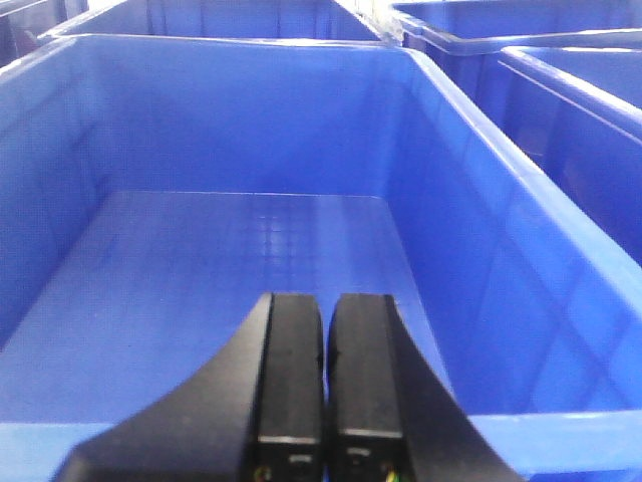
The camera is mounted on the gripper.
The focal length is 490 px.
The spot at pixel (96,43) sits 449 mm from the camera.
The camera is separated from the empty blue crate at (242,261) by 432 mm.
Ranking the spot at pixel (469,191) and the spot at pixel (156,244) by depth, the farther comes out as the spot at pixel (156,244).
